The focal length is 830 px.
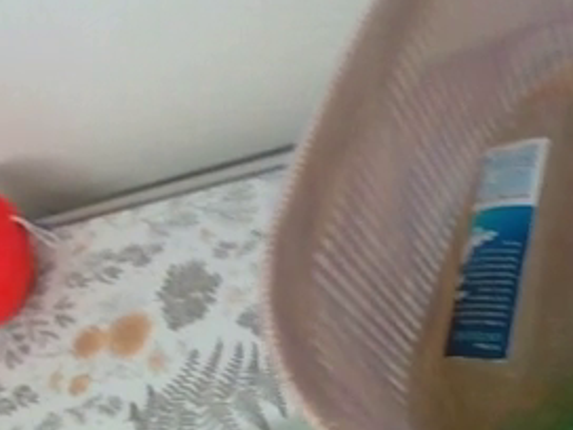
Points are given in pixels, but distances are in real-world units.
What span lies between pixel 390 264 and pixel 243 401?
31.1 centimetres

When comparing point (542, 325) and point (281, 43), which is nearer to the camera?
point (542, 325)

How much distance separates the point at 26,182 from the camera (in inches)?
31.90

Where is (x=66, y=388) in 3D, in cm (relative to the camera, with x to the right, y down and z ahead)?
(-18.0, 14.3, 67.0)

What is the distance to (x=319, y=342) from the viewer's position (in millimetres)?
258

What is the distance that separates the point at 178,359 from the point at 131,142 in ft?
0.716

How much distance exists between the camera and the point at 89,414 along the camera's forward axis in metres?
0.646

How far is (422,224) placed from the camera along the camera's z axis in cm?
32.9

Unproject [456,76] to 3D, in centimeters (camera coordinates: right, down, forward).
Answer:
(6.6, -5.3, 33.1)

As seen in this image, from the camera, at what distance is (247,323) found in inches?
24.62

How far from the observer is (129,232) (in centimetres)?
73.3

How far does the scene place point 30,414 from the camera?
67.3 cm

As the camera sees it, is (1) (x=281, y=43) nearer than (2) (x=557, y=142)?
No

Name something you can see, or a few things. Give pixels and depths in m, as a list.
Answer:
- blue-and-white label (496, 262): 0.322 m

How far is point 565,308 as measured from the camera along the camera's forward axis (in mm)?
325

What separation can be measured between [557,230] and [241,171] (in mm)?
423

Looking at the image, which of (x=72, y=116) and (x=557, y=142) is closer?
(x=557, y=142)

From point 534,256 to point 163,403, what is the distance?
1.239 feet
